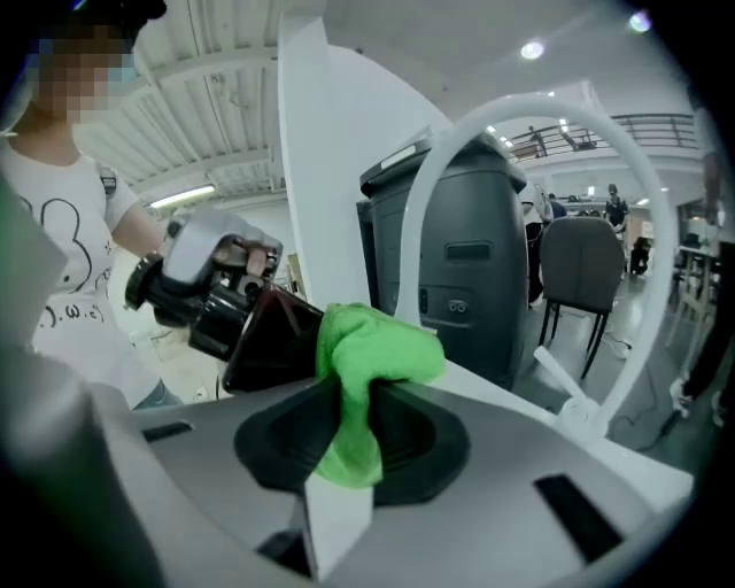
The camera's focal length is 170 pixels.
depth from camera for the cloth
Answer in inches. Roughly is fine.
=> approx. 4in
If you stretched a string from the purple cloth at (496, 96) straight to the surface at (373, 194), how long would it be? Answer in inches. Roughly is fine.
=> can't see any purple cloth
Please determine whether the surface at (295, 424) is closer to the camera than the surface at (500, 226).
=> yes
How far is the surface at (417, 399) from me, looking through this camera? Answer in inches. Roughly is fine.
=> approx. 3in
